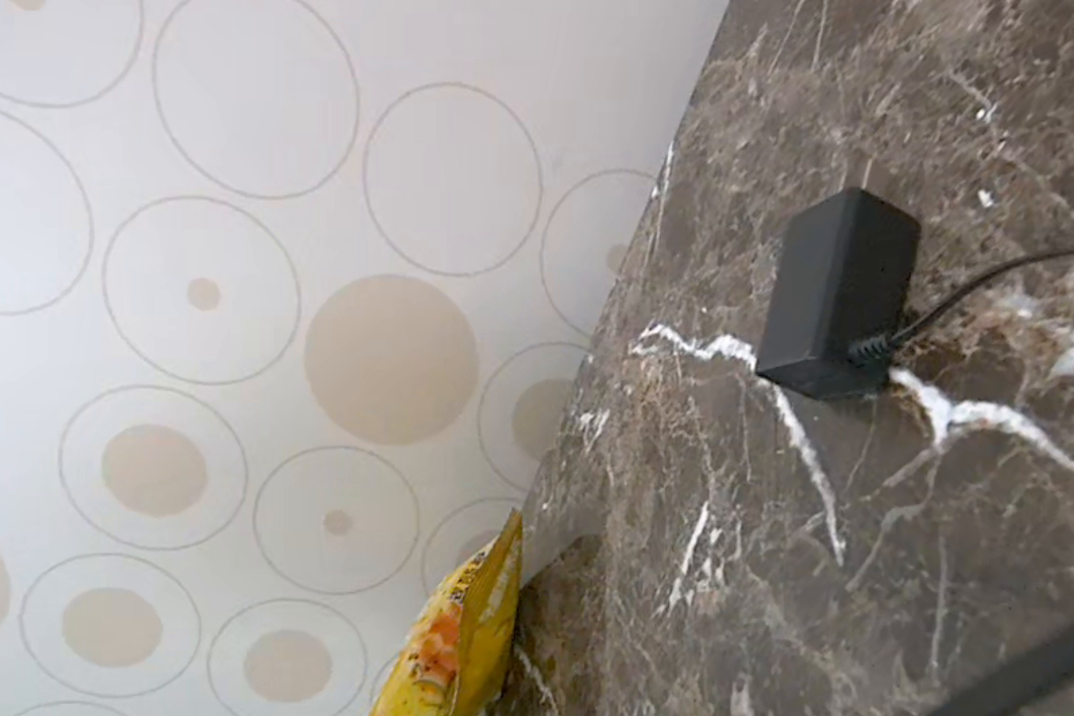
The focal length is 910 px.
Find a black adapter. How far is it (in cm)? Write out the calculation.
Position in the image: (846, 244)
Endpoints: (774, 279), (903, 308)
Span in the image = √((903 - 774)² + (308 - 279)²) = 132 px
True span ≈ 3.6 cm
Depth = focal length · true span / span in the image = 910 · 3.6 / 132 = 24.8 cm
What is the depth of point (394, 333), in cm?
56.4
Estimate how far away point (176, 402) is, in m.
0.55
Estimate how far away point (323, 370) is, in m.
0.56
